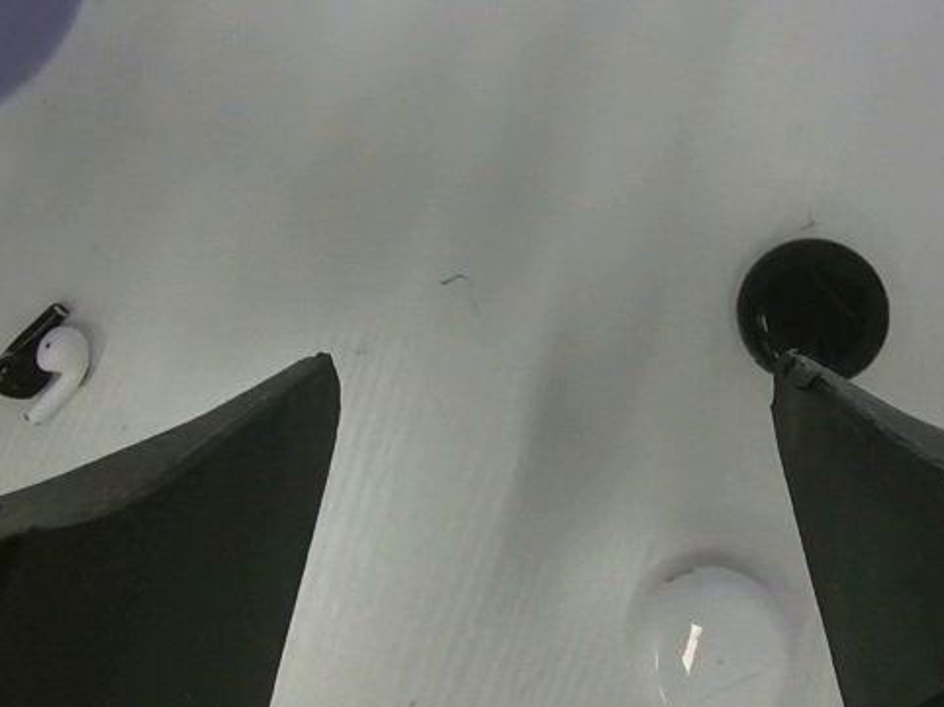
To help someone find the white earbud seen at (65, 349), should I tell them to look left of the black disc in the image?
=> yes
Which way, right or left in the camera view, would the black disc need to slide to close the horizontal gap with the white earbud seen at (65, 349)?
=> left
